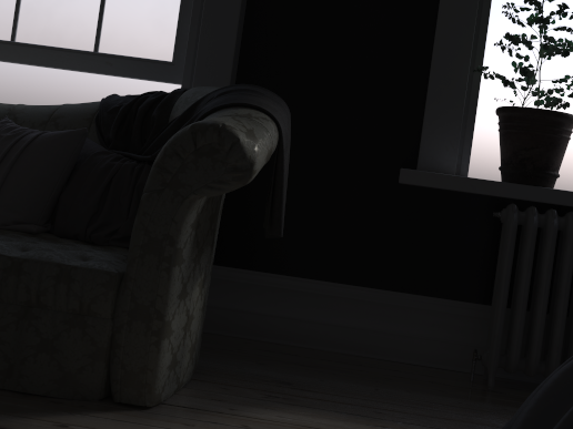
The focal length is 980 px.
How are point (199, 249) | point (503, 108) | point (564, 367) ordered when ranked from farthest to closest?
1. point (503, 108)
2. point (199, 249)
3. point (564, 367)

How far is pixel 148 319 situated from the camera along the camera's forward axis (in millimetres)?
3163

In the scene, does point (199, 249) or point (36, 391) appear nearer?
point (36, 391)

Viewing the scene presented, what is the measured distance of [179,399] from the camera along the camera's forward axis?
337 centimetres

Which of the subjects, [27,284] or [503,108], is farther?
[503,108]

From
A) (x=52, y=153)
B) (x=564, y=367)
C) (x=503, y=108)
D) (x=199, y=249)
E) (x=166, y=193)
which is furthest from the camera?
(x=503, y=108)

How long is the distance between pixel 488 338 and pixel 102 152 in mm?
1930

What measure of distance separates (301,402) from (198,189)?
0.93 metres

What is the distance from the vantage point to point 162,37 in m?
4.82

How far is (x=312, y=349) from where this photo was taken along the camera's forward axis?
4731 mm

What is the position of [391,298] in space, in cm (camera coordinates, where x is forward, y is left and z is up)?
(472, -50, -40)

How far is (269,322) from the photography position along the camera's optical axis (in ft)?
15.7

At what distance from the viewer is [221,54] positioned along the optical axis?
4678mm

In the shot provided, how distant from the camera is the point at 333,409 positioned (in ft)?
11.6

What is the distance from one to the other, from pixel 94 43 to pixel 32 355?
6.94 feet

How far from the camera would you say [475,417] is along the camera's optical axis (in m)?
3.71

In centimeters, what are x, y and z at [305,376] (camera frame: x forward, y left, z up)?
(406, -8, -66)

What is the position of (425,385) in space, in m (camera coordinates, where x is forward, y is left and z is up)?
(4.22, -0.60, -0.73)

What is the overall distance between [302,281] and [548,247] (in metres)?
1.19

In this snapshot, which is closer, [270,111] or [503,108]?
[270,111]

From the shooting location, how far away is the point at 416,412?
12.0 ft

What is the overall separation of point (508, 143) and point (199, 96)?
144 centimetres

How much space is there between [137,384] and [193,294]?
1.35 ft
